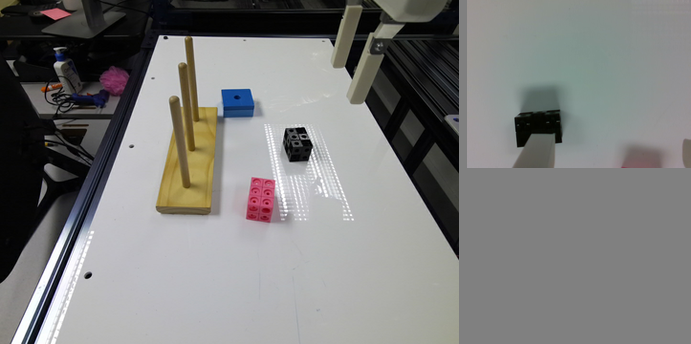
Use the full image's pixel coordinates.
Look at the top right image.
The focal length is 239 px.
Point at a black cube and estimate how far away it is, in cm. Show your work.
Position in the image: (536, 121)
Endpoints: (515, 130), (561, 125)
Apparent span = √((561 − 515)² + (130 − 125)²) = 46 px
True span ≈ 5.8 cm
Distance from the camera = focal length × true span ÷ apparent span = 239 × 5.8 ÷ 46 = 30.1 cm
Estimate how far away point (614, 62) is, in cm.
34.1
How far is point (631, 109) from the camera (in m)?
0.342
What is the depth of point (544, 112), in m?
0.316
